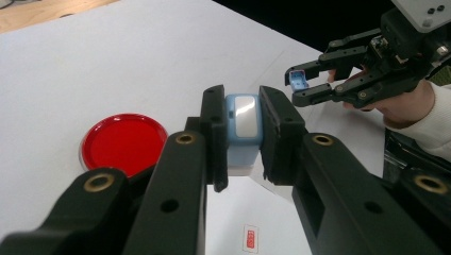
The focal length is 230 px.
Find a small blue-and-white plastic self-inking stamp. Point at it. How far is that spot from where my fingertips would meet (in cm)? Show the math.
Where the fingertips would meet: at (235, 117), depth: about 10.8 cm
Small blue-and-white plastic self-inking stamp: at (245, 129), depth: about 10.2 cm
Ahead = object depth - fingertip depth = 10.2 - 10.8 = -0.6 cm
Right of the fingertips: about 0.4 cm
Down from the fingertips: about 0.5 cm
Straight-line distance = sqrt(ahead^2 + right^2 + down^2) = sqrt((-0.6)^2 + 0.4^2 + 0.5^2) = 0.9 cm
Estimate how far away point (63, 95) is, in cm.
25.2
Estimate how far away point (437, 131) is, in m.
0.274
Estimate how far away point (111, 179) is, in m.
0.062
